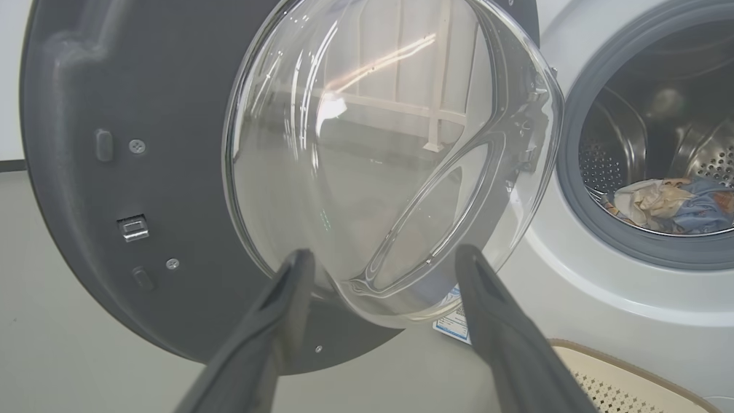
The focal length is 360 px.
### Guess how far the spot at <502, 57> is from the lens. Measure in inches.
9.6 in

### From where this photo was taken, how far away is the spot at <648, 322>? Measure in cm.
46.0 cm

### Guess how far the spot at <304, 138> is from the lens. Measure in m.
0.195 m

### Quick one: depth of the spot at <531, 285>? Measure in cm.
53.5 cm

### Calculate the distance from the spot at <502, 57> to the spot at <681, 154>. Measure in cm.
61.5 cm

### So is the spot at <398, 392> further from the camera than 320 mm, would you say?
yep

